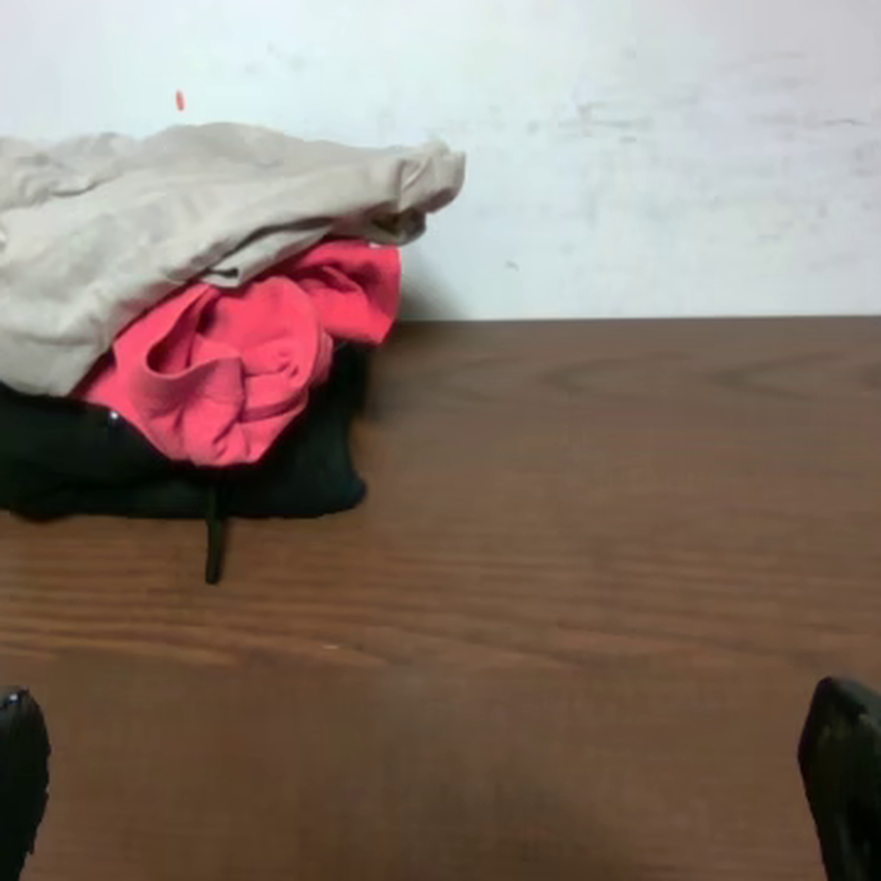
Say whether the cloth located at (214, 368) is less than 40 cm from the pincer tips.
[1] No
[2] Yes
[2]
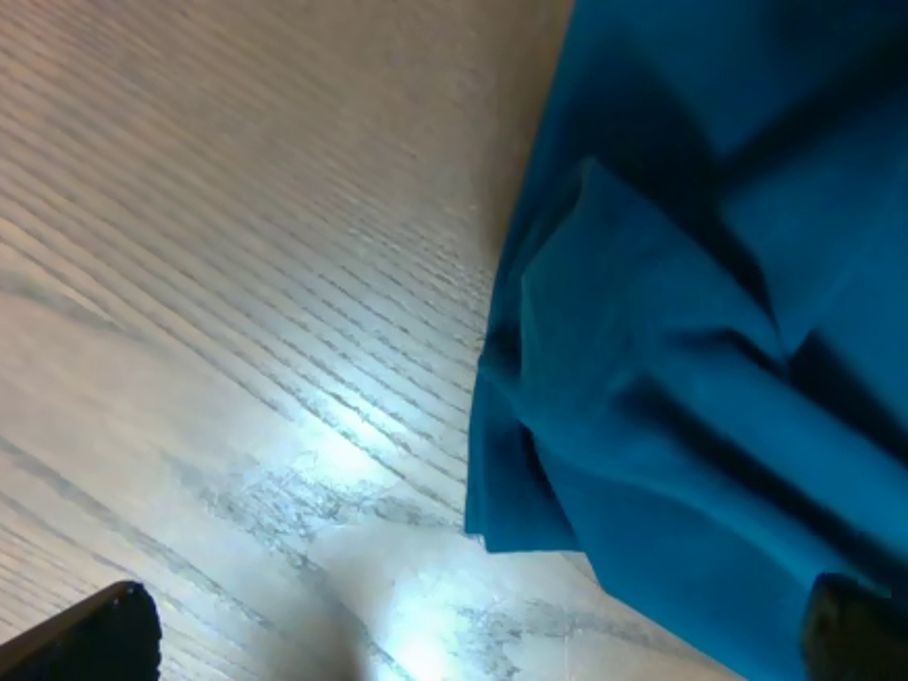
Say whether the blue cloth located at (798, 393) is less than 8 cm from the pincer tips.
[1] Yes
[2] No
[2]
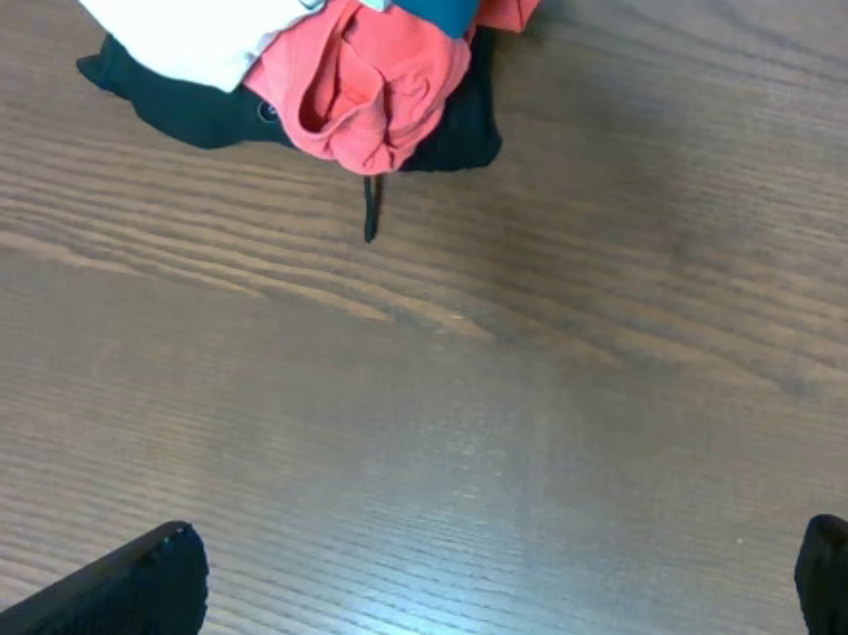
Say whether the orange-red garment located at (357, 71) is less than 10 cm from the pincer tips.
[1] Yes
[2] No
[2]
